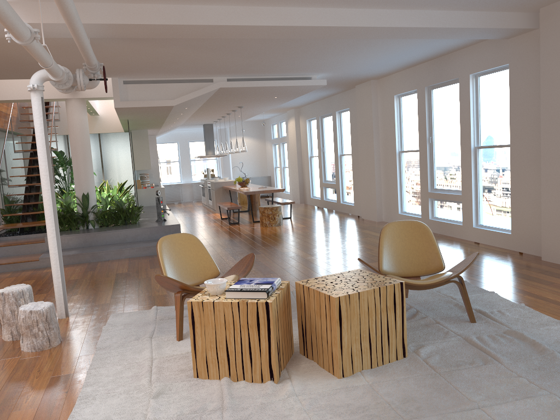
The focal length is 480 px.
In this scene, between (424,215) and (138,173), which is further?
(138,173)

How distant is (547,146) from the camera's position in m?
5.36

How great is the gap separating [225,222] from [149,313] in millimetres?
6413

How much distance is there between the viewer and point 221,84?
25.1 feet

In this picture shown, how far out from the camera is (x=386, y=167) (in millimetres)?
9137

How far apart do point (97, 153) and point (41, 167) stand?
8399mm

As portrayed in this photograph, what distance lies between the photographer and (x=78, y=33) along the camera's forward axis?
3.56m

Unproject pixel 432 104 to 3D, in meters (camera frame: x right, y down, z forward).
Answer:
(2.42, -1.68, 7.68)

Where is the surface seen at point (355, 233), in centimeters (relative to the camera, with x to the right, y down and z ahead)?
(129, 40, 824)

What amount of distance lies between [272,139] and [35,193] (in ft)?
29.9

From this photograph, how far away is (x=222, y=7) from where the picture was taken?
449cm

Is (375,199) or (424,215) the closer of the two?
(424,215)

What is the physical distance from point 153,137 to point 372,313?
41.1ft

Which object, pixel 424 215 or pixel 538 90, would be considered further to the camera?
pixel 424 215

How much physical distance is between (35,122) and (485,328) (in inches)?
164

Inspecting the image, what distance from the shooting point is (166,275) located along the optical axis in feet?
13.6

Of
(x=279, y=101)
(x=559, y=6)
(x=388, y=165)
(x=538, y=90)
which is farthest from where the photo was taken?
(x=279, y=101)

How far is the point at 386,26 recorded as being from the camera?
4.96m

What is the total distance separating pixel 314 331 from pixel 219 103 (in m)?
7.28

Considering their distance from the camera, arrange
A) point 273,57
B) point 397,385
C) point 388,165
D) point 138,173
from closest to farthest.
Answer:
1. point 397,385
2. point 273,57
3. point 388,165
4. point 138,173

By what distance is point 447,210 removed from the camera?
759cm

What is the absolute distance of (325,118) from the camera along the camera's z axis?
12.1 metres

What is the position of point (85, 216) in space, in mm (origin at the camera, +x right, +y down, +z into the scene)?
(-3304, 107, 8219)
